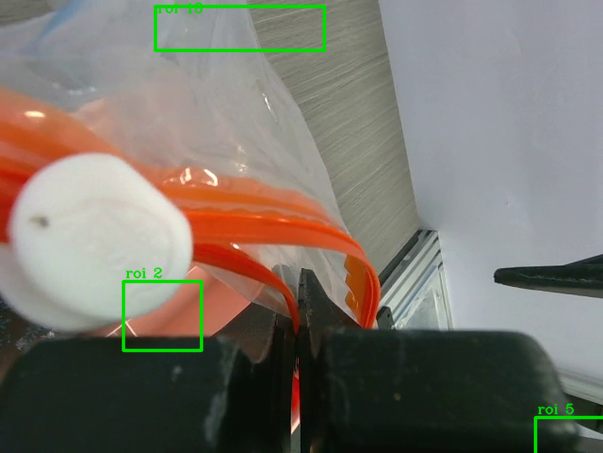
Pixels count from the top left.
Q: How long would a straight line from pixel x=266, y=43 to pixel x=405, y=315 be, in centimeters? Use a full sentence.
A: The actual distance between pixel x=266, y=43 and pixel x=405, y=315 is close to 49.3 cm.
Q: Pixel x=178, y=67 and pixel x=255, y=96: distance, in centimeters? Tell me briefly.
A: The estimated distance from pixel x=255, y=96 to pixel x=178, y=67 is 9.0 cm.
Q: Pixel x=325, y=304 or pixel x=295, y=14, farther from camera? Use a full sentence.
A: Of pixel x=325, y=304 and pixel x=295, y=14, the camera is farther from pixel x=295, y=14.
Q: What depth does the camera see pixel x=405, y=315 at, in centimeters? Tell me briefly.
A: Looking through the camera, pixel x=405, y=315 is about 65.4 cm away.
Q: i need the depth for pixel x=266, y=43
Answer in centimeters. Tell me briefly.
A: The depth of pixel x=266, y=43 is 37.9 cm.
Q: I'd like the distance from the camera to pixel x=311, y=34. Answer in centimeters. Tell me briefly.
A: The depth of pixel x=311, y=34 is 42.5 cm.
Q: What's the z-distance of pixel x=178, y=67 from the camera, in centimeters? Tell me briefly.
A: Judging by eye, pixel x=178, y=67 is 30.6 cm from the camera.
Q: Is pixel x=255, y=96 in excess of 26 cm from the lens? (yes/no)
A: Yes
